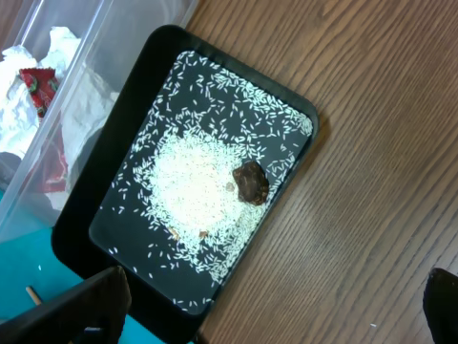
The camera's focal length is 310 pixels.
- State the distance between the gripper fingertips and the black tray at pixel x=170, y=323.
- ~285 millimeters
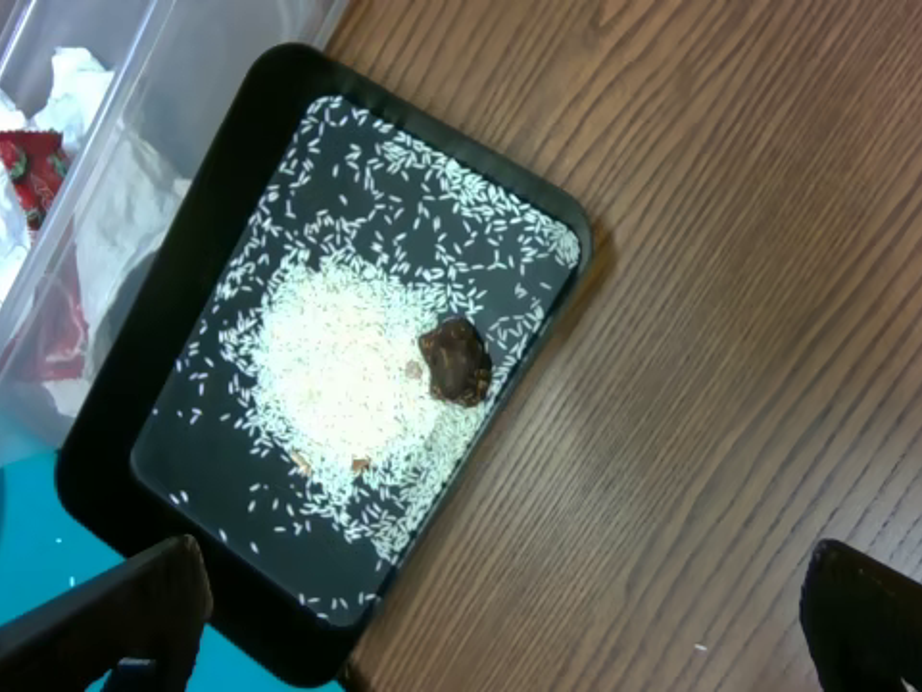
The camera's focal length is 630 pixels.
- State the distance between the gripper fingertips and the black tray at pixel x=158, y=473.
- ~333 millimeters
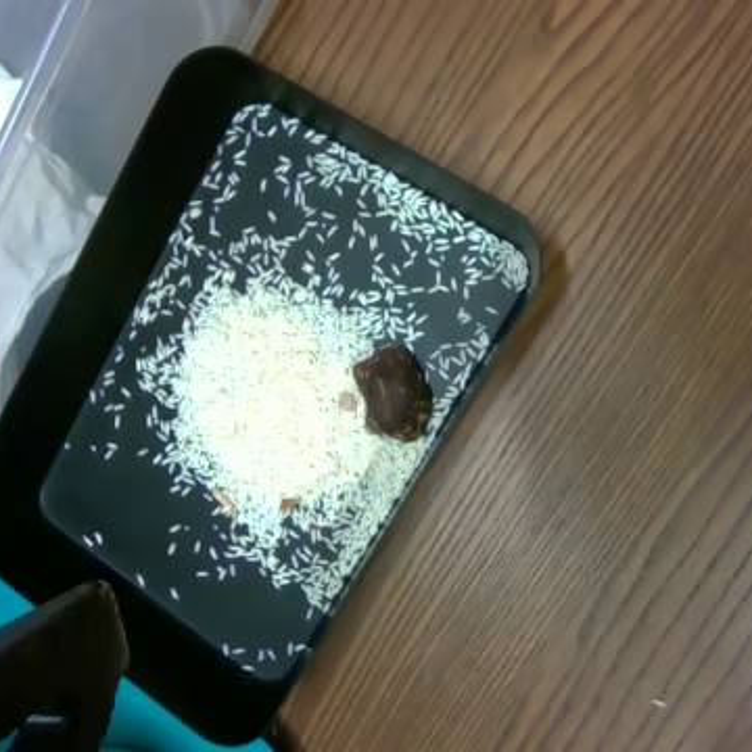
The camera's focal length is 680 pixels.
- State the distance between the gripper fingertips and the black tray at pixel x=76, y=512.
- ~331 millimeters
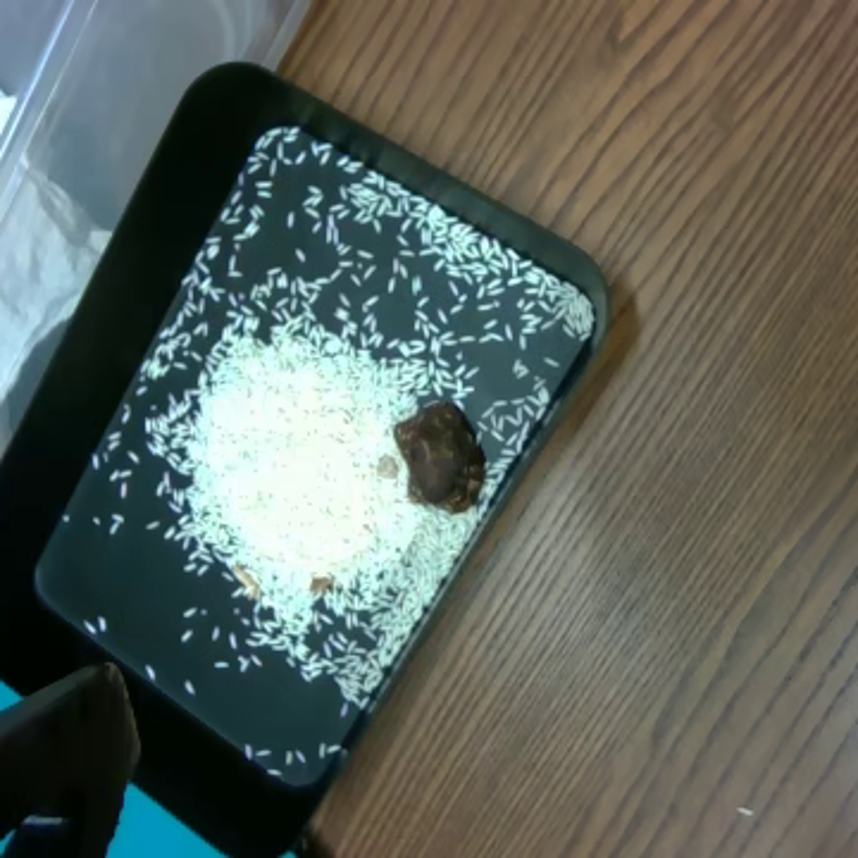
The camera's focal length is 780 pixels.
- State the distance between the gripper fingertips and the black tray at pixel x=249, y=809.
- ~286 millimeters
